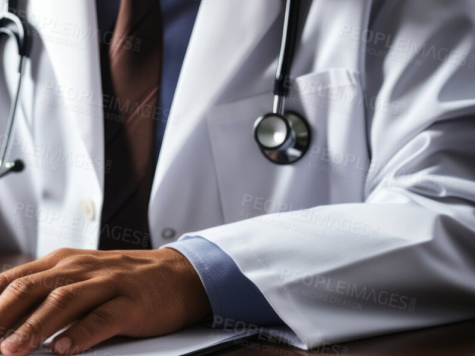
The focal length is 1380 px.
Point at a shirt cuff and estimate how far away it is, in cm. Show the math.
Location: (225, 283)
Edge pixels: (182, 237), (266, 326)
Span in the image = sqrt((266 - 182)**2 + (326 - 237)**2) = 122 px
Actual span ~ 7.8 cm
Depth = focal length * actual span / span in the image = 1380 * 7.8 / 122 = 88.2 cm
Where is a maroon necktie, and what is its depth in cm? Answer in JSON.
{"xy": [131, 94], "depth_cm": 115.5}
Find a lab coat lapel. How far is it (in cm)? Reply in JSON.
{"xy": [67, 30], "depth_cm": 117.6}
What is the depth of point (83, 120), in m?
1.15
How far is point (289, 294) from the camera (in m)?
0.87
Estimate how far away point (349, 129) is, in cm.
106.7
